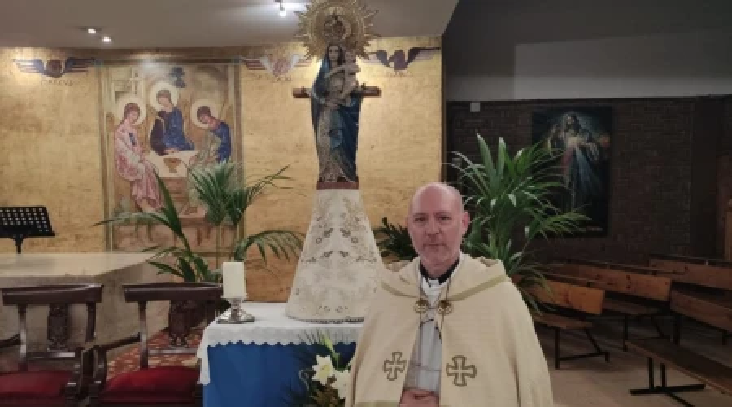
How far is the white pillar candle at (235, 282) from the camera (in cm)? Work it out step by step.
Endpoints: (233, 261), (234, 298)
Actual size ≈ 18.8 cm
Size in the image = √((234 - 233)² + (298 - 261)²) = 37 px
Focal length ≈ 550 px
Distance from the camera = focal length × actual size / size in the image = 550 × 18.8 / 37 = 279.5 cm
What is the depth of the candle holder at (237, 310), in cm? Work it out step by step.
Endpoints: (216, 319), (255, 319)
Actual size ≈ 19.7 cm
Size in the image = 255 - 216 = 39 px
Distance from the camera = focal length × actual size / size in the image = 550 × 19.7 / 39 = 277.8 cm
